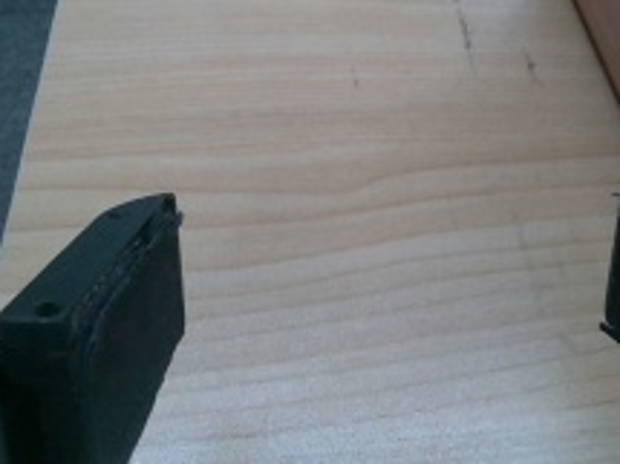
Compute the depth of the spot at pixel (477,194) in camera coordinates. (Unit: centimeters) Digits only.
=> 18.6
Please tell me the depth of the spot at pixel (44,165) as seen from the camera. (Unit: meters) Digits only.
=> 0.193
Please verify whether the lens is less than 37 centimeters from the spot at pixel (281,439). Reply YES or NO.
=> YES
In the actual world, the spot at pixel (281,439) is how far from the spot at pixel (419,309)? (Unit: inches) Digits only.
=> 1.9
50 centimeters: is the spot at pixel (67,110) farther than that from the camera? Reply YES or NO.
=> NO
